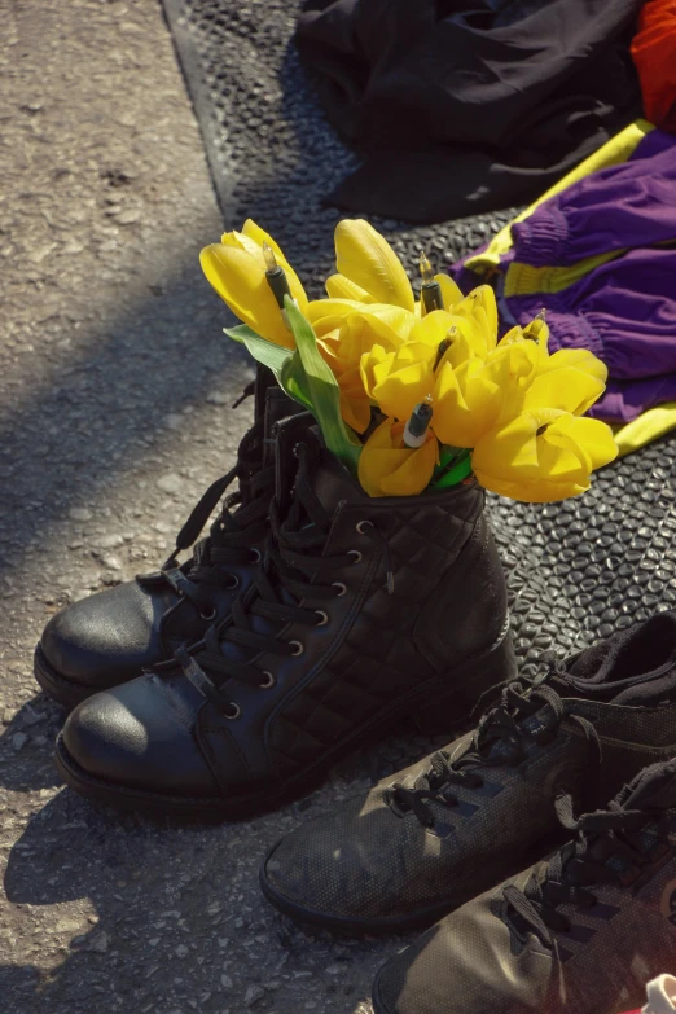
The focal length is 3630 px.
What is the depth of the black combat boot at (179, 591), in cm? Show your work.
Opposite edges: (296, 408), (55, 700)
Real size ≈ 21.6 cm
Apparent size = sqrt((296 - 55)^2 + (700 - 408)^2) = 379 px
Distance from the camera = focal length * real size / apparent size = 3630 * 21.6 / 379 = 206.9 cm
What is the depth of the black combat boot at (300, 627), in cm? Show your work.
Opposite edges: (470, 486), (188, 820)
Real size ≈ 24.1 cm
Apparent size = sqrt((470 - 188)^2 + (820 - 486)^2) = 437 px
Distance from the camera = focal length * real size / apparent size = 3630 * 24.1 / 437 = 200.2 cm
